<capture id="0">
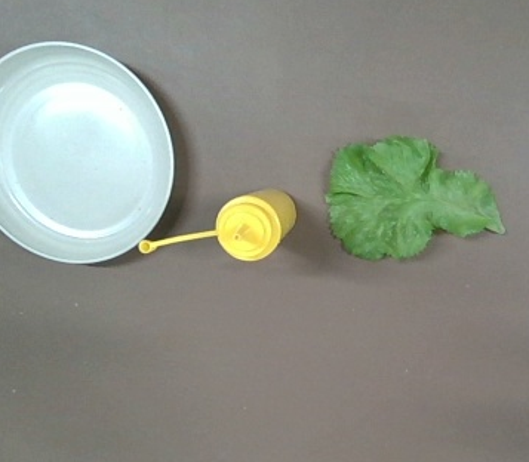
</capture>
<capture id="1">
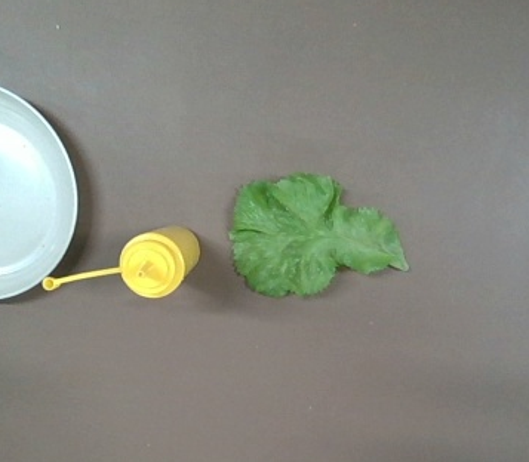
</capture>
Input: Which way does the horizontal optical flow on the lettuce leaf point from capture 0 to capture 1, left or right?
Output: Left.
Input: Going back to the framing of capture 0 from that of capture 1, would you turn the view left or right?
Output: Left.
